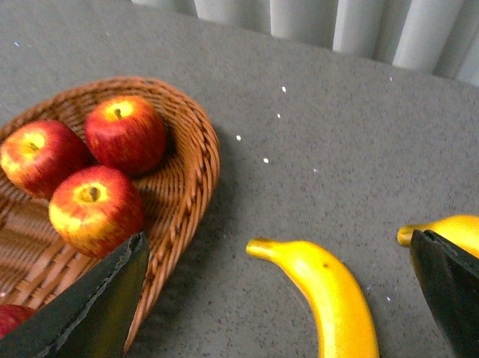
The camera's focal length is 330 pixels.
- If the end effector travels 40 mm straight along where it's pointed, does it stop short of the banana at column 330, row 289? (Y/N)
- Y
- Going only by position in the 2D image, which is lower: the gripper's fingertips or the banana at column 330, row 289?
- In the 2D image, the banana at column 330, row 289 appears lower than the gripper's fingertips.
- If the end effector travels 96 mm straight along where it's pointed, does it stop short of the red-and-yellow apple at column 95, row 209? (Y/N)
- Y
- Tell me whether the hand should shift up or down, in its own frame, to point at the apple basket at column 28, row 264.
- The gripper should go down.
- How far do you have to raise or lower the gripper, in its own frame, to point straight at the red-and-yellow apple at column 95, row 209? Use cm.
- It's 8.3 cm down in the gripper's frame.
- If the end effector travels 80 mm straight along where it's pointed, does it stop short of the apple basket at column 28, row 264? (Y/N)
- Y
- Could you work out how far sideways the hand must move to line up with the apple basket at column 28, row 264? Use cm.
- It's 20.1 cm to the left.
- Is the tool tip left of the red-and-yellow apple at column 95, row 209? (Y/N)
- N
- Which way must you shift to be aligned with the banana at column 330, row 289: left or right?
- That's right.
